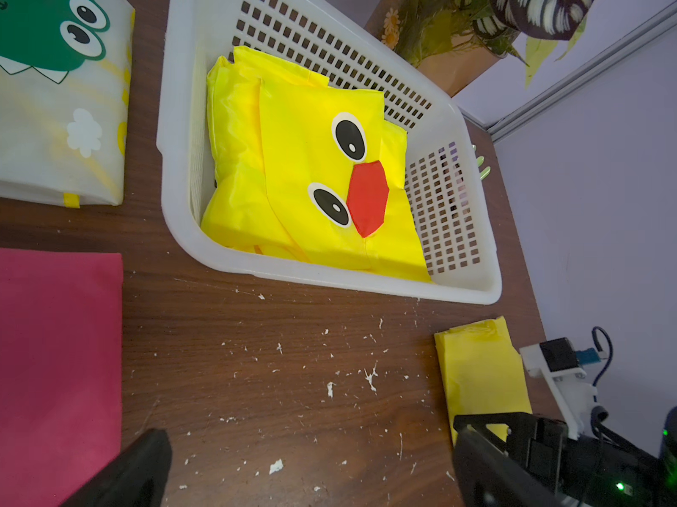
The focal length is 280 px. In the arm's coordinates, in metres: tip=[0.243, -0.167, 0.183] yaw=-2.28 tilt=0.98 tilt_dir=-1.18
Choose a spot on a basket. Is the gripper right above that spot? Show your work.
Basket: pixel (300, 30)
Where the gripper would land: (196, 408)
Gap right in the picture ≈ 0.034 m
Gap up in the picture ≈ 0.326 m
Picture right, in the arm's axes = (cos(yaw), sin(yaw)) = (cos(-2.28), sin(-2.28)) = (-0.651, -0.759)
Picture up, in the arm's axes = (-sin(yaw), cos(yaw)) = (0.759, -0.651)
Move = gap right * picture right + gap up * picture up = 0.034 * (-0.651, -0.759) + 0.326 * (0.759, -0.651) = (0.225, -0.238) m
Target = tip + move = (0.243, -0.167) + (0.225, -0.238) = (0.468, -0.405) m
Length of the move = sqrt(0.225^2 + (-0.238)^2) = 0.328 m
Lined up (within 0.02 m)? 0.328 >= 0.02, so no
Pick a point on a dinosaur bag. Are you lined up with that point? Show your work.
Dinosaur bag: pixel (18, 69)
Where the gripper would land: (196, 408)
Gap right in the picture ≈ -0.145 m
Gap up in the picture ≈ 0.197 m
Picture right, in the arm's axes = (cos(yaw), sin(yaw)) = (cos(-2.28), sin(-2.28)) = (-0.651, -0.759)
Picture up, in the arm's axes = (-sin(yaw), cos(yaw)) = (0.759, -0.651)
Move = gap right * picture right + gap up * picture up = -0.145 * (-0.651, -0.759) + 0.197 * (0.759, -0.651) = (0.244, -0.018) m
Target = tip + move = (0.243, -0.167) + (0.244, -0.018) = (0.487, -0.185) m
Length of the move = sqrt(0.244^2 + (-0.018)^2) = 0.245 m
Lined up (within 0.02 m)? 0.245 >= 0.02, so no
